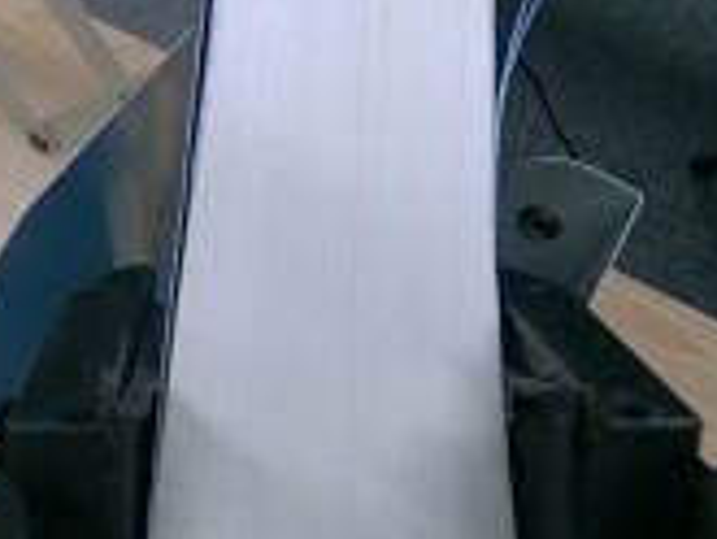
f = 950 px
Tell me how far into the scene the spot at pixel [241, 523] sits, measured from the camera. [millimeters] 78 millimeters
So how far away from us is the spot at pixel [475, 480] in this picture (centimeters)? 8.3 centimeters
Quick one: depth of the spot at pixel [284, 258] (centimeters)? 8.7 centimeters
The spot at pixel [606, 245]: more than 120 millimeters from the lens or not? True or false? True
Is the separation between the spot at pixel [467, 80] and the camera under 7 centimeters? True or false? False
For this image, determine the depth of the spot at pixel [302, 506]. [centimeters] 8.0 centimeters
